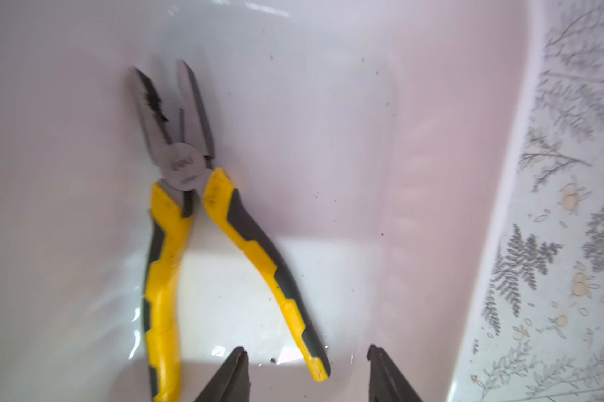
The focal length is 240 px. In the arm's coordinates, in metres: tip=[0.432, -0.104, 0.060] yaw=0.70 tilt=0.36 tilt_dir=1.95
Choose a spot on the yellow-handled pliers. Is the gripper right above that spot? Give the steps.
Yellow-handled pliers: at (182, 158)
Where the gripper would land: (307, 308)
Offset right in the image ≈ -0.059 m
Offset up in the image ≈ 0.074 m
Image right, in the arm's axes = (cos(yaw), sin(yaw)) = (cos(0.70), sin(0.70)) = (0.765, 0.644)
Image up, in the arm's axes = (-sin(yaw), cos(yaw)) = (-0.644, 0.765)
Move = offset right × image right + offset up × image up = -0.059 × (0.765, 0.644) + 0.074 × (-0.644, 0.765) = (-0.093, 0.019) m
New position = tip + move = (0.432, -0.104) + (-0.093, 0.019) = (0.339, -0.085) m
Length of the move = √((-0.093)² + 0.019²) = 0.095 m
Lined up (within 0.02 m)? 0.095 ≥ 0.02, so no
